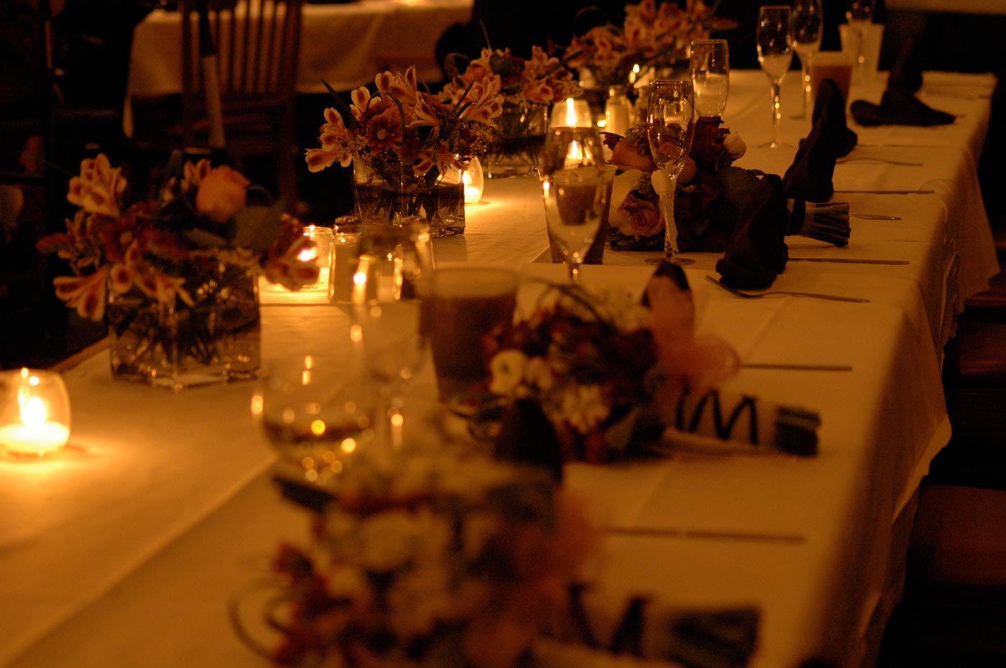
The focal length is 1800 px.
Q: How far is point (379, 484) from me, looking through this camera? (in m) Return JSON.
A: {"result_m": 1.09}
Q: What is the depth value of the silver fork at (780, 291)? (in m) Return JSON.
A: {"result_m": 1.94}
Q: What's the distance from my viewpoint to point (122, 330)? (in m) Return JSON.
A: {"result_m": 1.69}
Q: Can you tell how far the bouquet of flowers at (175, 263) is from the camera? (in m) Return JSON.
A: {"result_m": 1.63}
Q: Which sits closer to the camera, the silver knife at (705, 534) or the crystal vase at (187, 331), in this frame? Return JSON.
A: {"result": "silver knife"}
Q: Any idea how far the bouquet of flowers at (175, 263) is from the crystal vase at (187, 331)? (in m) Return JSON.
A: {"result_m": 0.07}
